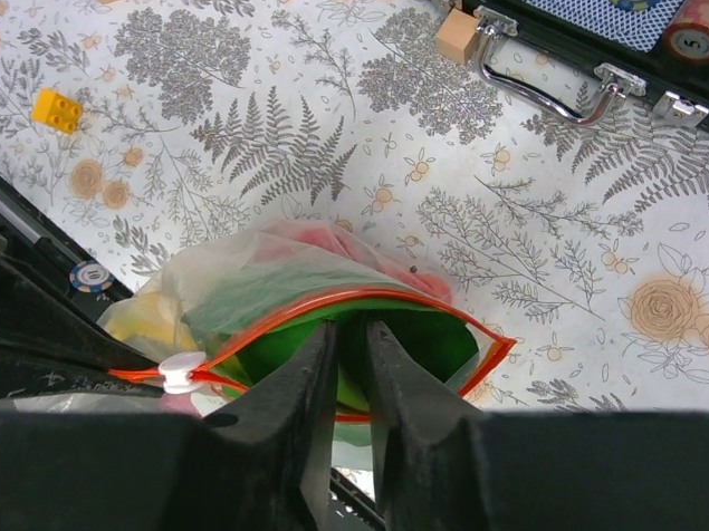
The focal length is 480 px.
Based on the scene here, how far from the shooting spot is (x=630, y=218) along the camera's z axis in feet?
1.10

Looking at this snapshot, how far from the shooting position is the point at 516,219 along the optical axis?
35.5 centimetres

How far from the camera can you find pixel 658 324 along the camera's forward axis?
0.32 metres

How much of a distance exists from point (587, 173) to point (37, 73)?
536 millimetres

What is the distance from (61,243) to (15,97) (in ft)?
0.57

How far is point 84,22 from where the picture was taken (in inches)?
19.23

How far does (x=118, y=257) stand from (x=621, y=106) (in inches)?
17.13

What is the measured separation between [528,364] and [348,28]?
307 millimetres

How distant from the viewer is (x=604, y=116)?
34.7 centimetres

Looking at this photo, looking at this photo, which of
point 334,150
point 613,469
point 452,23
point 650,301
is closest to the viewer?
point 613,469

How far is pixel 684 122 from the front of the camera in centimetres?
31.1

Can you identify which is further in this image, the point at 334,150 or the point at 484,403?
the point at 334,150

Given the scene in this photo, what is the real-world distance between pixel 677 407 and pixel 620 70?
22.5cm

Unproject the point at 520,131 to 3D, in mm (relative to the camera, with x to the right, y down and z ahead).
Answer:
(124, -101, 361)

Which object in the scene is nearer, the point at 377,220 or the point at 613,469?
the point at 613,469

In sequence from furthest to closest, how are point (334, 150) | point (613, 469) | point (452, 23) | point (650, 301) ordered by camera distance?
point (334, 150), point (452, 23), point (650, 301), point (613, 469)

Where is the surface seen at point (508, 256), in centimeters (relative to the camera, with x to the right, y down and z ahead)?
(11.3, -0.7, 35.4)

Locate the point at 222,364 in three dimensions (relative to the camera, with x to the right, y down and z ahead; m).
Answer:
(-0.046, 0.035, 0.168)

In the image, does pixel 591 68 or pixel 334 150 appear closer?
pixel 591 68

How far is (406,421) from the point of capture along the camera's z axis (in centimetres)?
7.2

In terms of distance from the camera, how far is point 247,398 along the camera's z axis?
86mm

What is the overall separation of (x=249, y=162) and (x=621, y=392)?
1.107 feet

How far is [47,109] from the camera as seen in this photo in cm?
44.7
